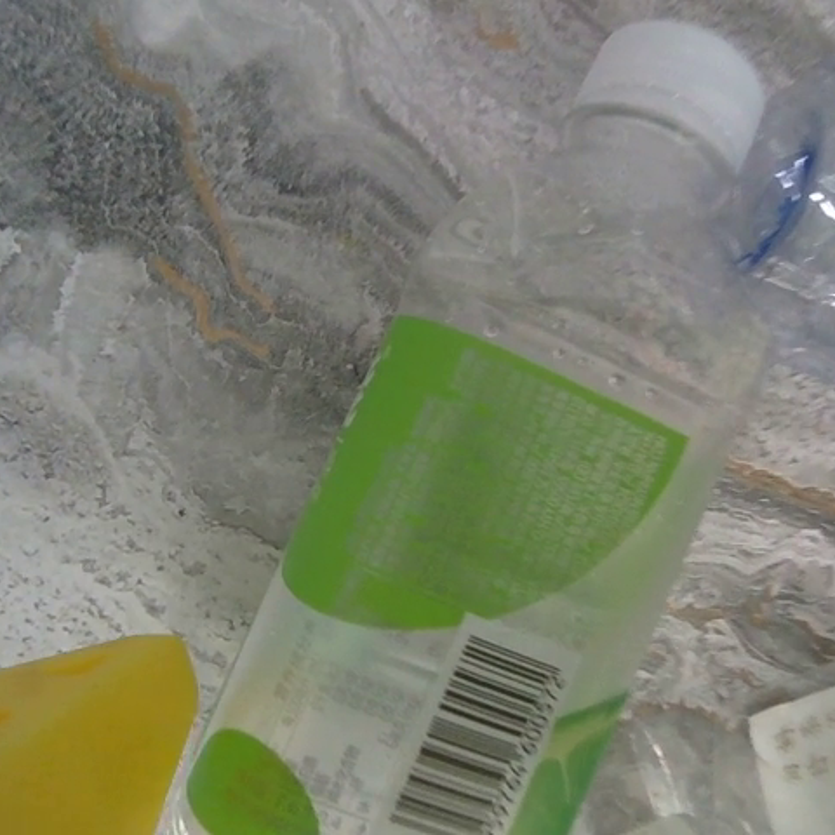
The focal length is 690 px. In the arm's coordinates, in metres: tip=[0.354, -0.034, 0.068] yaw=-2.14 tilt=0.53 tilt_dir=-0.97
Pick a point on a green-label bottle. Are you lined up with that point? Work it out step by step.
Green-label bottle: at (496, 505)
Where the gripper would land: (531, 675)
Offset right in the image ≈ -0.006 m
Offset up in the image ≈ 0.024 m
Image right, in the arm's axes = (cos(yaw), sin(yaw)) = (cos(-2.14), sin(-2.14)) = (-0.539, -0.842)
Image up, in the arm's axes = (-sin(yaw), cos(yaw)) = (0.842, -0.539)
Move = offset right × image right + offset up × image up = -0.006 × (-0.539, -0.842) + 0.024 × (0.842, -0.539) = (0.023, -0.008) m
Target = tip + move = (0.354, -0.034) + (0.023, -0.008) = (0.377, -0.042) m
Distance to move = √(0.023² + (-0.008)²) = 0.024 m
Lined up (within 0.02 m)? 0.024 ≥ 0.02, so no
